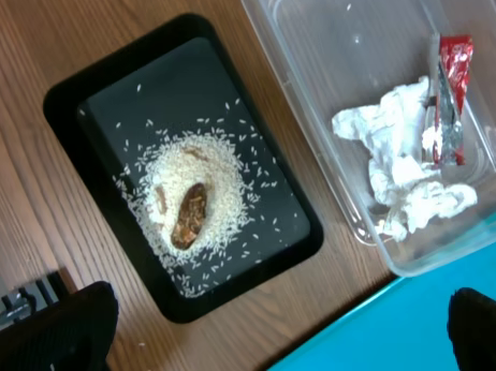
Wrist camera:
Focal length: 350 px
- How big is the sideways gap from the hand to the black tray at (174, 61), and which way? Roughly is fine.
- For the black tray: 117 mm to the left.
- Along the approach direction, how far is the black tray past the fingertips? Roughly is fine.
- 314 mm more.
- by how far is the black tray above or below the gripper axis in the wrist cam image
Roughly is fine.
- Should be 22 mm up.
